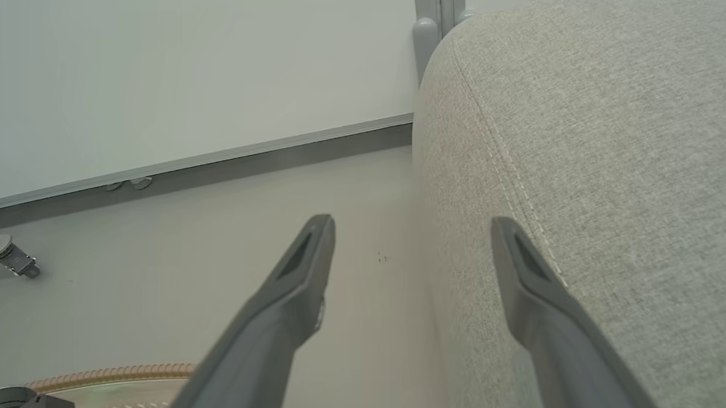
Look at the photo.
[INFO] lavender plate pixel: Lavender plate not visible.
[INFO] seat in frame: Yes.
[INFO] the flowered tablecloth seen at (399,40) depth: Not in frame.
